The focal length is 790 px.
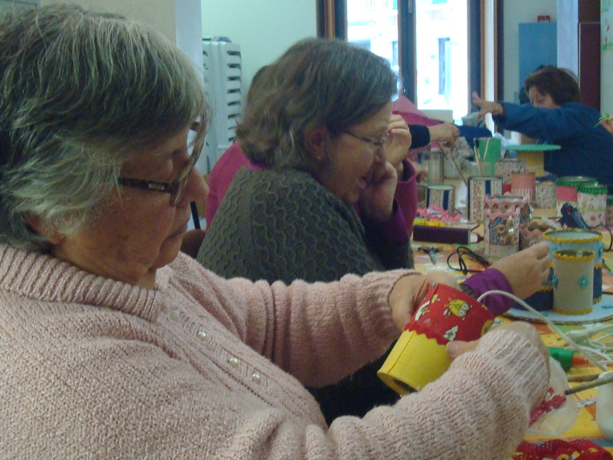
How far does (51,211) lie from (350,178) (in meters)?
1.05

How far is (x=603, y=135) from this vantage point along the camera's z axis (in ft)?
13.1

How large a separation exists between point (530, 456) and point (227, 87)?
5.37 meters

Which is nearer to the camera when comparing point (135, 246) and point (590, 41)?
point (135, 246)

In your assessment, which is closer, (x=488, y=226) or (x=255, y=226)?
(x=255, y=226)

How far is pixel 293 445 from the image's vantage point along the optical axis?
2.39ft

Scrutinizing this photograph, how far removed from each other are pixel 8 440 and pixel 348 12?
284 inches

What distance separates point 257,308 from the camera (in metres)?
1.26

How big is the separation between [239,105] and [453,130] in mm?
3136

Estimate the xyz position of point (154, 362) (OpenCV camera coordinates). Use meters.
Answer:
(-0.15, 0.13, 0.75)

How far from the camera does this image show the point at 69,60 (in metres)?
0.73

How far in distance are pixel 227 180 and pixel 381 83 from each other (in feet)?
2.61

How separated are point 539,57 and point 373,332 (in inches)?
258

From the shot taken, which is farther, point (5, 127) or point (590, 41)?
point (590, 41)

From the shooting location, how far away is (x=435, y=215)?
2712 millimetres

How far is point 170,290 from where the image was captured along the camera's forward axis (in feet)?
3.45

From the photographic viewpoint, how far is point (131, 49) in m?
0.77

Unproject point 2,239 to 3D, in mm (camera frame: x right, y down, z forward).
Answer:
(-308, 10, 783)

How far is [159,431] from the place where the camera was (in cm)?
68

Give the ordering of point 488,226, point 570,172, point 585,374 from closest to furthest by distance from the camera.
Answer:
point 585,374, point 488,226, point 570,172

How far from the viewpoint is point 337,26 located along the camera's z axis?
7409 mm

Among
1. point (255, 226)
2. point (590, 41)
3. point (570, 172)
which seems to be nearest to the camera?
point (255, 226)

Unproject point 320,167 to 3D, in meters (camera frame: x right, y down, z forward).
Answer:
(0.03, -0.13, 1.70)
